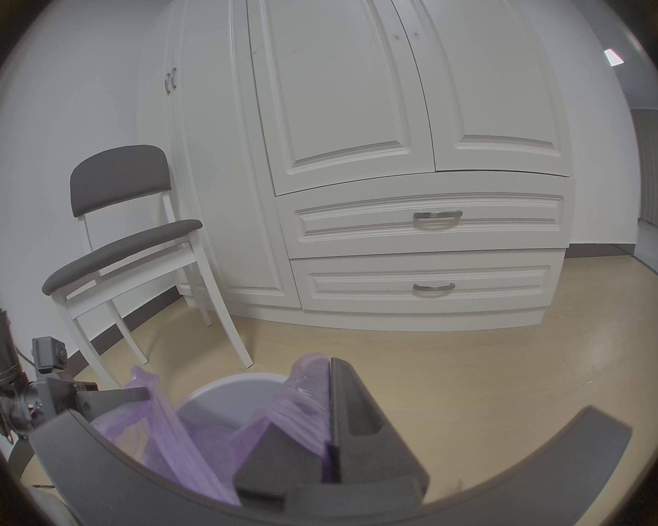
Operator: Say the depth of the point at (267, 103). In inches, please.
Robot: about 15.1 inches
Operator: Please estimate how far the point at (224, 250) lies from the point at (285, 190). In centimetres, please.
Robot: about 33.8 centimetres
